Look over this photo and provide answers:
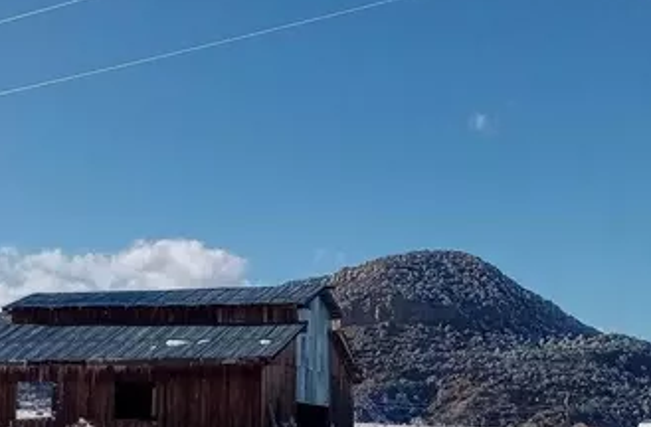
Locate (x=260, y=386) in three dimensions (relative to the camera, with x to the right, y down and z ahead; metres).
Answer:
(-1.43, 3.79, 24.78)

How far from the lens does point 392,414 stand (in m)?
66.4

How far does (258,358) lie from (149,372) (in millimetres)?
2783

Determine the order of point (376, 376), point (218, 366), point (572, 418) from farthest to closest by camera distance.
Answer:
point (376, 376) → point (572, 418) → point (218, 366)

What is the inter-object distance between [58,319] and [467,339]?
5309cm

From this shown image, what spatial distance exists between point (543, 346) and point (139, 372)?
5436 cm

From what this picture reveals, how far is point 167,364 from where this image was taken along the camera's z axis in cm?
2529

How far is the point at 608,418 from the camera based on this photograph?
6162cm

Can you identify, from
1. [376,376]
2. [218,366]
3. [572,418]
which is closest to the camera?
[218,366]

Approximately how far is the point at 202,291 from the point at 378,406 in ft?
132

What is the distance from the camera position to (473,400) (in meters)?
65.5

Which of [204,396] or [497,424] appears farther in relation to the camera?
[497,424]

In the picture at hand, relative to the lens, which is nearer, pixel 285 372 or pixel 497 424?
pixel 285 372

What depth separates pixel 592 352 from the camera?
7221 centimetres

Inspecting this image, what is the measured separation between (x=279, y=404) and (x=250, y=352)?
1.73 m

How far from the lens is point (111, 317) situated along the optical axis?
1135 inches

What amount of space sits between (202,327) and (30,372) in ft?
13.9

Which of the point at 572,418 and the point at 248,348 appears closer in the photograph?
the point at 248,348

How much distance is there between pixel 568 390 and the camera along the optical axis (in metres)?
65.5

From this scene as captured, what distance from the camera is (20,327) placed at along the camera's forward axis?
29038 millimetres

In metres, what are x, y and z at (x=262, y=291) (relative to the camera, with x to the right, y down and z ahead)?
(-1.60, 1.97, 28.64)

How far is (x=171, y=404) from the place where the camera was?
25.4 metres

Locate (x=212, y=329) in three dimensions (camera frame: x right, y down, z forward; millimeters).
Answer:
(-2699, 2771, 27095)
